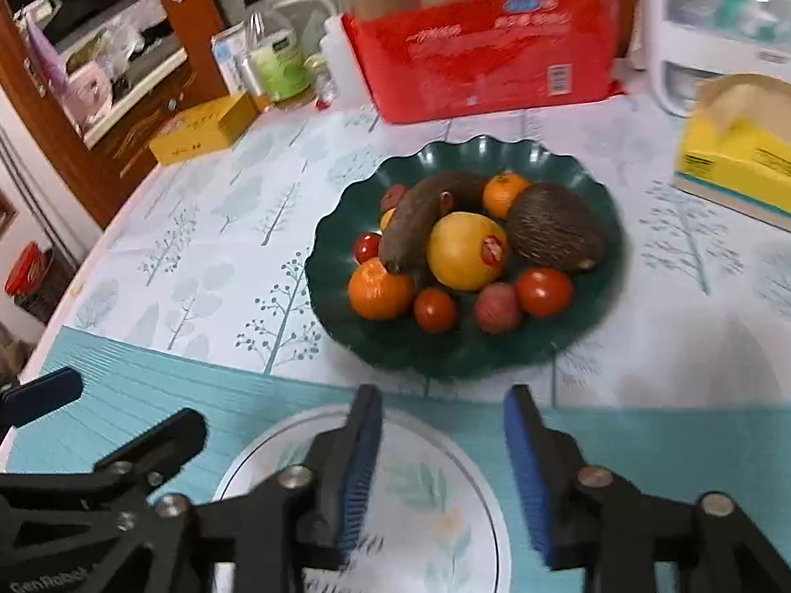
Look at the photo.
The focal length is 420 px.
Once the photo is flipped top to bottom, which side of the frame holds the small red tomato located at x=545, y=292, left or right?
Right.
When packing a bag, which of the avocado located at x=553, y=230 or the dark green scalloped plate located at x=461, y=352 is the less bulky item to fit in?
The avocado.
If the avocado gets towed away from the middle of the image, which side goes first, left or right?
Right.
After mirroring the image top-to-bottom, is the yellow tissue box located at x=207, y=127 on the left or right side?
Left.
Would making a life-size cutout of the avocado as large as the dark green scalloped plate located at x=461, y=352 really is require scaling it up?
Yes.
